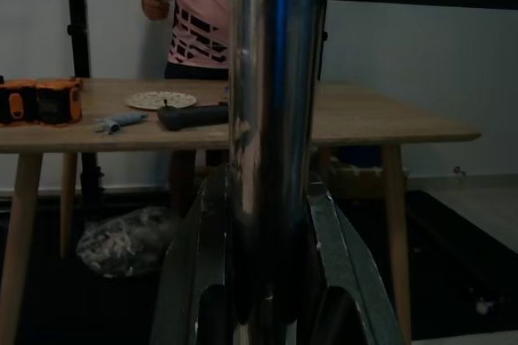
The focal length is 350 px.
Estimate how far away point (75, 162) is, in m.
1.05
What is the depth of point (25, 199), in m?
0.68
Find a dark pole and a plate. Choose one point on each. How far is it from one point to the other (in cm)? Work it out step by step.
Dark pole: pixel (78, 8), depth: about 112.8 cm
Plate: pixel (152, 100), depth: about 84.3 cm
Offset across the image: about 45.0 cm
Depth offset = 112.8 - 84.3 = 28.5 cm
Total distance = sqrt(offset across the image^2 + depth offset^2) = sqrt(45.0^2 + 28.5^2) = 53.3 cm
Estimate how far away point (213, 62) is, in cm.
111.1
